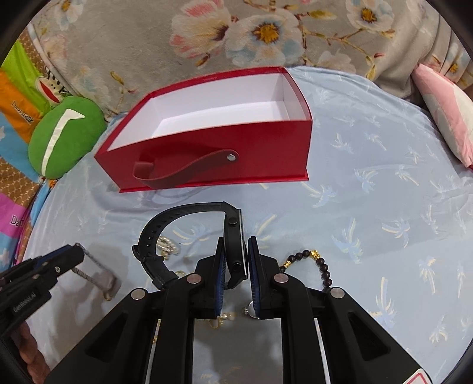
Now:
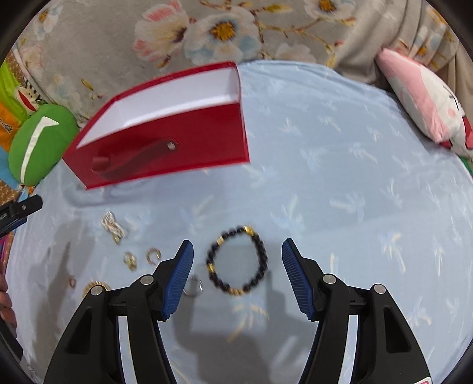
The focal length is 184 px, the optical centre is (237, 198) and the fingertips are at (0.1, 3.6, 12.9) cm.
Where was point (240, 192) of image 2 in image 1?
[302, 211]
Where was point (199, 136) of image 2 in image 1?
[263, 150]
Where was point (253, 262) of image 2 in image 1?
[317, 285]
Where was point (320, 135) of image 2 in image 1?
[368, 153]
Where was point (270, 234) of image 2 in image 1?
[332, 258]
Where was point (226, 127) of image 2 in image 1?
[292, 143]
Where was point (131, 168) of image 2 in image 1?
[181, 177]
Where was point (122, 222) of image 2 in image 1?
[171, 237]
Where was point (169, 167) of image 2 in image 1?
[223, 178]
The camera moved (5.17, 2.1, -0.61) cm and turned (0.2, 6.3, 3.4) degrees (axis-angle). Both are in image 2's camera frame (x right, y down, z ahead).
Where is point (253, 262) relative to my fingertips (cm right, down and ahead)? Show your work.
Match in image 1: (317, 285)
Lens distortion: too large to triangulate
Estimated depth ~ 16.9 cm
Right of the camera ~ 1.5 cm
Down from the camera ~ 6.2 cm
Offset = (right, down, depth) - fingertips = (1.5, 6.2, 16.9) - (0.1, 3.6, 12.9) = (1.4, 2.6, 4.0) cm
Between the fingers? no
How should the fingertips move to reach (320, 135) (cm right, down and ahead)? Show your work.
Match in image 1: (368, 153)
Lens distortion: too large to triangulate
Estimated depth ~ 27.6 cm
Right of the camera ~ 14.1 cm
Down from the camera ~ -10.8 cm
Offset = (right, down, depth) - fingertips = (14.1, -10.8, 27.6) - (0.1, 3.6, 12.9) = (14.0, -14.4, 14.7) cm
Between the fingers? no
